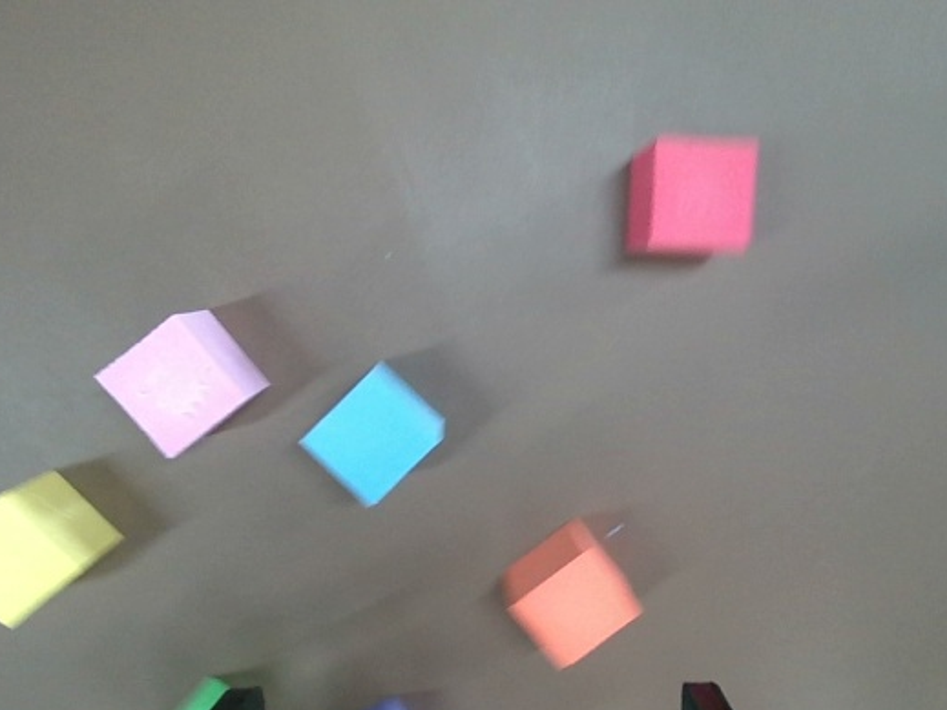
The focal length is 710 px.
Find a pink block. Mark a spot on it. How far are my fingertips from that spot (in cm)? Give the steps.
Where the fingertips would meet: at (474, 698), depth ≈ 16.4 cm
Pink block: at (185, 378), depth ≈ 40.8 cm
Forward = object depth − fingertip depth = 40.8 − 16.4 = 24.4 cm
Right of the fingertips ≈ -18.4 cm
Down from the fingertips ≈ -9.6 cm
Total distance = √(forward² + right² + down²) = √(24.4² + (-18.4)² + (-9.6)²) = 32.0 cm
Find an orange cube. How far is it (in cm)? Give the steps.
Pixel: (566, 592)
Edges: (534, 550), (601, 641)
Apparent size = √((601 − 534)² + (641 − 550)²) = 113 px
True size ≈ 7.7 cm
Depth = focal length × true size ÷ apparent size = 710 × 7.7 ÷ 113 = 48.4 cm
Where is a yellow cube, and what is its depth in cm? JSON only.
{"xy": [35, 537], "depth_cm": 41.9}
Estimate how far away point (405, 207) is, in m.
0.454
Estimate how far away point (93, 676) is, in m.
0.501
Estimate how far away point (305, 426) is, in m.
0.479
